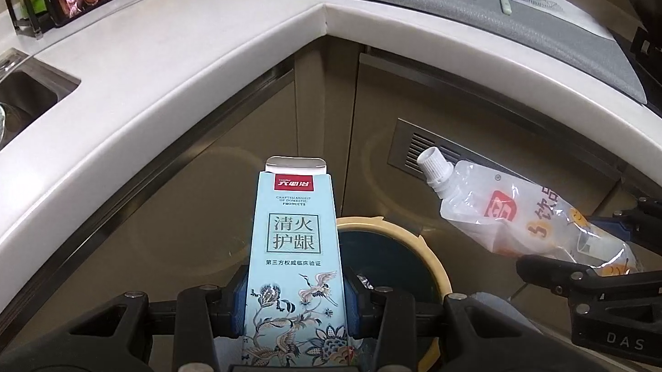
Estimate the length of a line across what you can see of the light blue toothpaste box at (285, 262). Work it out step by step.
Real size ≈ 3.7 cm
Opposite edges: (249, 262), (340, 262)
Size in pixels = 340 - 249 = 91 px
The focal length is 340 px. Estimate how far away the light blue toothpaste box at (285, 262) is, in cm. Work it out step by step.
Distance = focal length × real size / size in pixels = 340 × 3.7 / 91 = 13.8 cm
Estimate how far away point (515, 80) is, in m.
0.266
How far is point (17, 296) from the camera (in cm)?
16.7
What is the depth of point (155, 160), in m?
0.251
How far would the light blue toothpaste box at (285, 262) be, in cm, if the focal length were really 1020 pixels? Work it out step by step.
Distance = focal length × real size / size in pixels = 1020 × 3.7 / 91 = 41.5 cm
